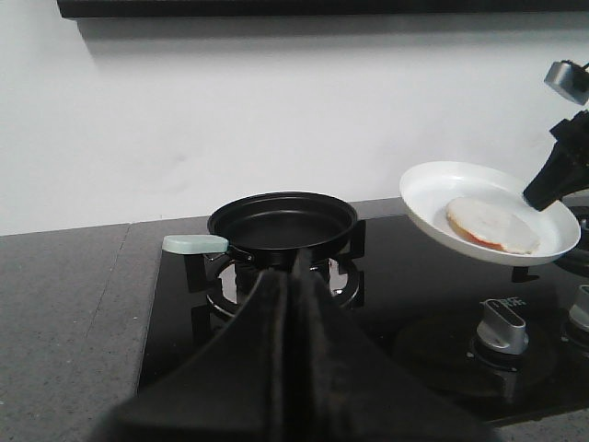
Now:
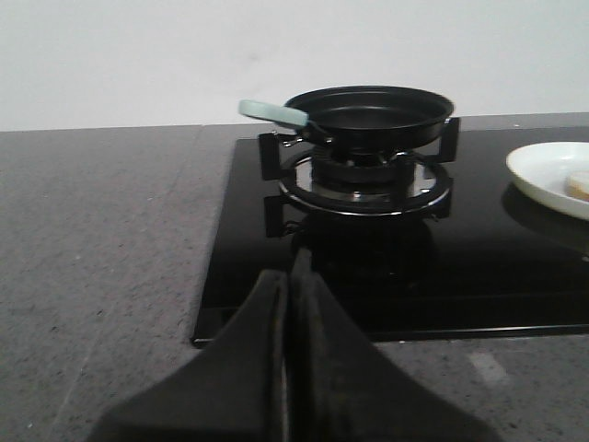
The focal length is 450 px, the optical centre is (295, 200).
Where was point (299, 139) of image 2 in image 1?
[222, 254]
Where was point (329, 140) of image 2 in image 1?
[249, 258]
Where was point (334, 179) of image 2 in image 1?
hidden
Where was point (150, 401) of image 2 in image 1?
on the gripper
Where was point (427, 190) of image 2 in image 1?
[340, 290]
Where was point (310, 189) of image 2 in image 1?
[235, 297]
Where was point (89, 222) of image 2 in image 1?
[12, 356]
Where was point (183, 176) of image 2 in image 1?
[110, 289]
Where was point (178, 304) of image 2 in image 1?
out of view
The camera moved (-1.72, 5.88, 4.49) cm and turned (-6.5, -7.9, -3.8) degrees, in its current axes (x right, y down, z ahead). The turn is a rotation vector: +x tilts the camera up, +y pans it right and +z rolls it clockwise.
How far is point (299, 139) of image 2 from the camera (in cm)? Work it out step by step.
Same point in image 1: (222, 254)
Lens distortion: small
Corrected for the turn = (222, 254) rotated by (6.5, 7.9, 3.8) degrees = (283, 199)
Parallax in y = 199 - 139 = 60 px
Pixels from centre = 199 - 200 = -1 px
Depth = (focal length * move down - pixels from centre * move ahead) / parallax = (450 * 5.88 - (-1) * 4.49) / 60 = (2646 - (-4.49)) / 60 = 2650.49 / 60 = 44.2 cm
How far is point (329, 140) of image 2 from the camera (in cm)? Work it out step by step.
Same point in image 1: (249, 258)
Lens distortion: small
Corrected for the turn = (249, 258) rotated by (6.5, 7.9, 3.8) degrees = (309, 205)
Parallax in y = 205 - 140 = 65 px
Pixels from centre = 205 - 200 = 5 px
Depth = (focal length * move down - pixels from centre * move ahead) / parallax = (450 * 5.88 - 5 * 4.49) / 65 = (2646 - 22.45) / 65 = 2623.55 / 65 = 40.4 cm
